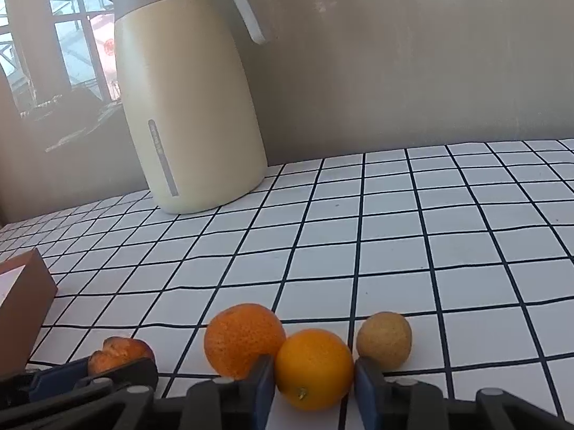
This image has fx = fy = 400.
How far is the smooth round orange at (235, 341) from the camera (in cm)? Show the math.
Actual size ≈ 3.8 cm
Endpoints: (208, 362), (273, 314)
Apparent size = √((273 - 208)² + (362 - 314)²) = 81 px
Depth = focal length · actual size / apparent size = 400 · 3.8 / 81 = 18.8 cm
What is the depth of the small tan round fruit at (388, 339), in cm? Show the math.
Actual size ≈ 2.4 cm
Endpoints: (362, 324), (410, 352)
Apparent size = √((410 - 362)² + (352 - 324)²) = 56 px
Depth = focal length · actual size / apparent size = 400 · 2.4 / 56 = 17.1 cm
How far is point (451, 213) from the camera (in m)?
0.287
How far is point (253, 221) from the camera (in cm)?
34.1
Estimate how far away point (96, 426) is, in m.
0.074
